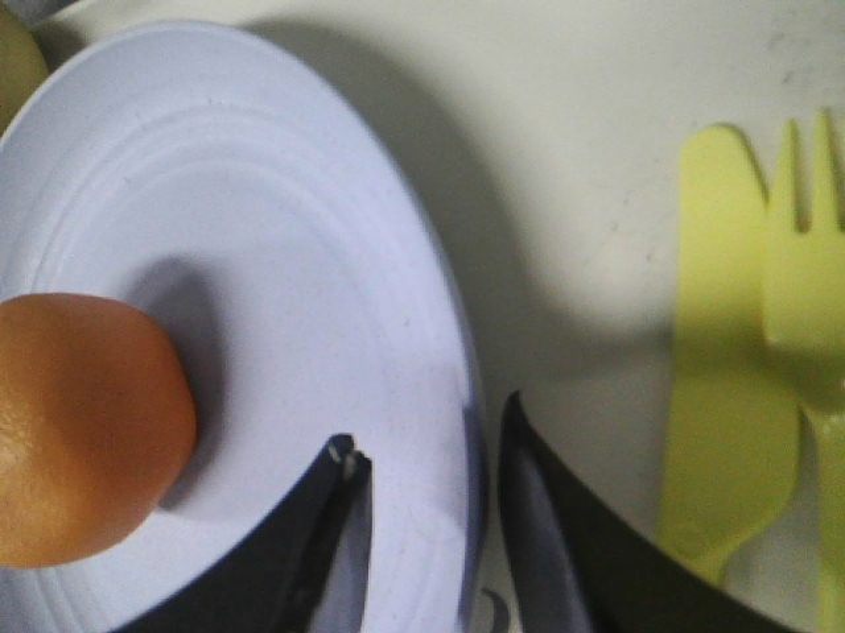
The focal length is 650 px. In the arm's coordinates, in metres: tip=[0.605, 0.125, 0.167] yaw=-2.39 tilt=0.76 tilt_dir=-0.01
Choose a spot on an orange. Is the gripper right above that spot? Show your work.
Orange: at (79, 422)
Where the gripper would land: (478, 469)
Gap right in the image ≈ -0.089 m
Gap up in the image ≈ 0.010 m
Image right, in the arm's axes = (cos(yaw), sin(yaw)) = (cos(-2.39), sin(-2.39)) = (-0.731, -0.683)
Image up, in the arm's axes = (-sin(yaw), cos(yaw)) = (0.683, -0.731)
Move = gap right * image right + gap up * image up = -0.089 * (-0.731, -0.683) + 0.010 * (0.683, -0.731) = (0.072, 0.053) m
Goal = tip + move = (0.605, 0.125) + (0.072, 0.053) = (0.677, 0.178) m
Length of the move = sqrt(0.072^2 + 0.053^2) = 0.089 m
Lined up (within 0.02 m)? 0.089 >= 0.02, so no
